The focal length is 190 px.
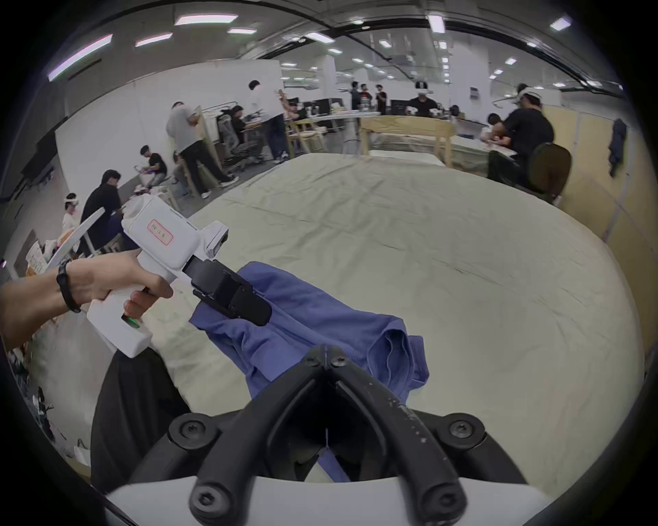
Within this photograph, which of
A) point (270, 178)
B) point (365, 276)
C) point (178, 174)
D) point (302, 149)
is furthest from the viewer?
point (302, 149)

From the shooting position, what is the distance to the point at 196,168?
2.099 m

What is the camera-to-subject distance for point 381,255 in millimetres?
364

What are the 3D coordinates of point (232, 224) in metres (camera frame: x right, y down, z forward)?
(-0.294, -0.118, 0.534)

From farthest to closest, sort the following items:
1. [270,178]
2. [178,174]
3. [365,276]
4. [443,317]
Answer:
1. [178,174]
2. [270,178]
3. [365,276]
4. [443,317]

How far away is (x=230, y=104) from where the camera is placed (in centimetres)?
296.4

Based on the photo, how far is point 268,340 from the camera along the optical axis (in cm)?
19.7

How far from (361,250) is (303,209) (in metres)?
0.237

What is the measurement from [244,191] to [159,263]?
653 mm

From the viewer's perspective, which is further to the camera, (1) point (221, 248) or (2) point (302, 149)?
(2) point (302, 149)

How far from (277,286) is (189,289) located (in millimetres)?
275

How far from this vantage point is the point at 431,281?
0.303 metres

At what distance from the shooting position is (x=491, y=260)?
0.314 metres

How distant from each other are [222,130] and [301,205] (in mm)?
3586

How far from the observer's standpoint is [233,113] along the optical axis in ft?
8.331

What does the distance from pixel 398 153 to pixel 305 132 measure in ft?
8.302

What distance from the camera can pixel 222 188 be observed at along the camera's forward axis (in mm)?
2492

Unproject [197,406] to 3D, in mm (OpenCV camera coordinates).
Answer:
(-194, 211, 189)

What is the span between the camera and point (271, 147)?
3241 mm

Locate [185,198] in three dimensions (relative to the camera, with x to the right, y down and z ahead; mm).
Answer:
(-2408, -1087, 2556)

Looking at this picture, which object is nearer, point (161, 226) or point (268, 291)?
point (161, 226)

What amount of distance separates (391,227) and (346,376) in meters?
0.399

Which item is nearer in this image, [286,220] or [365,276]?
[365,276]
